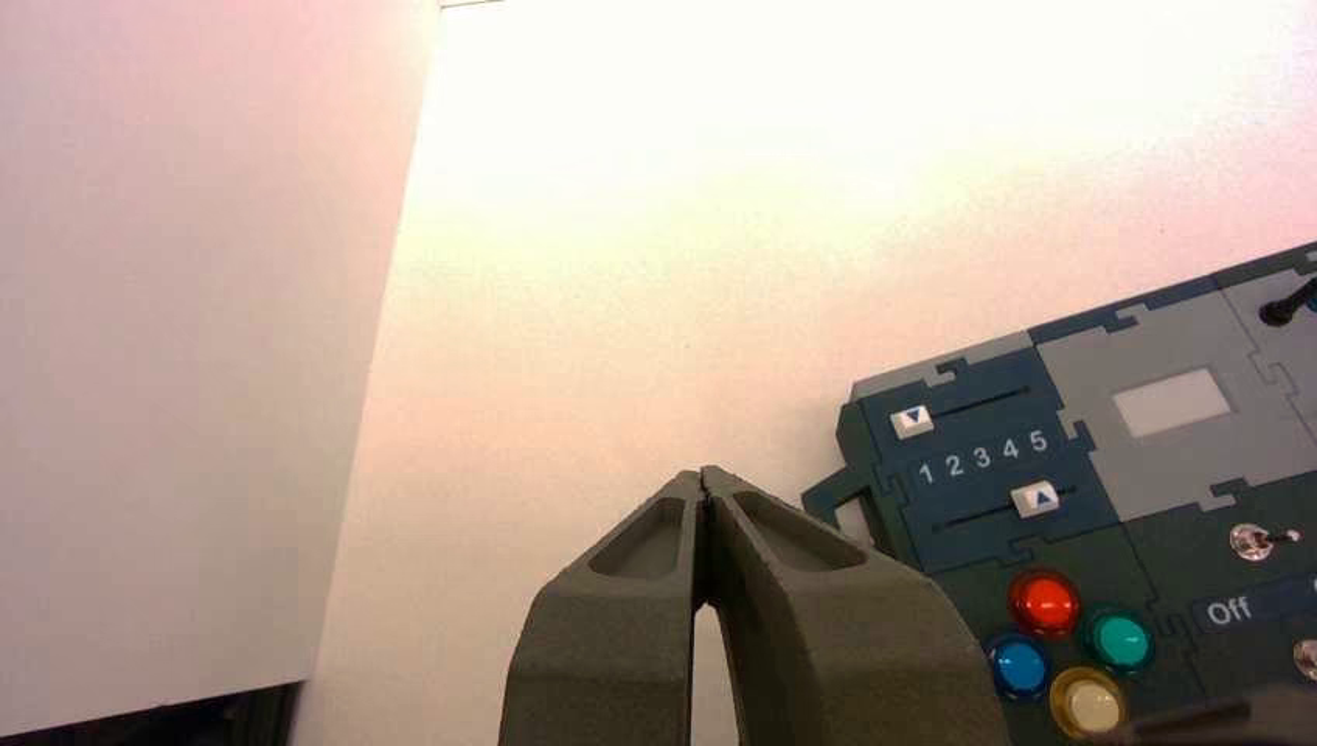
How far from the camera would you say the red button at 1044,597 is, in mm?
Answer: It's roughly 324 millimetres from the lens.
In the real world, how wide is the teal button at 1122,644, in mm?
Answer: 25 millimetres or so.
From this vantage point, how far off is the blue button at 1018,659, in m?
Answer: It's 0.319 metres away.
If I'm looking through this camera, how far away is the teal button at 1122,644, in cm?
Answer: The camera is 31.2 centimetres from the teal button at 1122,644.
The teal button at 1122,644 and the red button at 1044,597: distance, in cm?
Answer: roughly 3.7 centimetres
